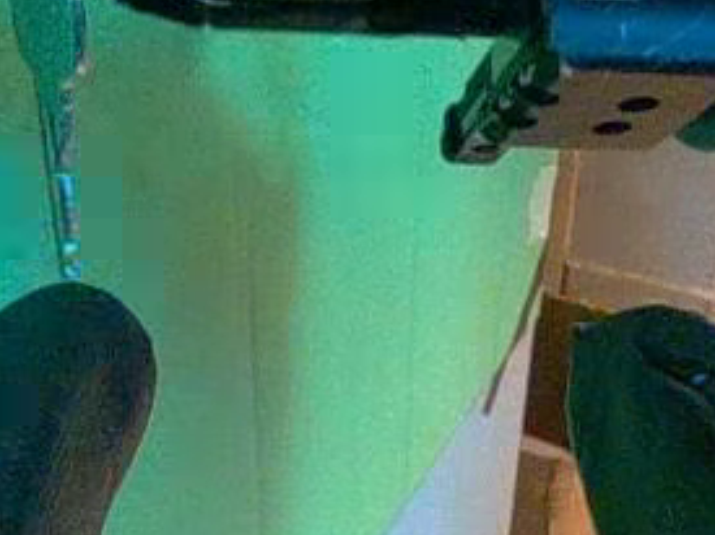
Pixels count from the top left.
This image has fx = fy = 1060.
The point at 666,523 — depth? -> 8.4 centimeters
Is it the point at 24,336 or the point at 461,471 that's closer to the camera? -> the point at 24,336
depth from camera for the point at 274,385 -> 32.2 centimeters
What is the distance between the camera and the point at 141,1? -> 14.2 centimeters
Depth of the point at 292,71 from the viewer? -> 28.6 centimeters
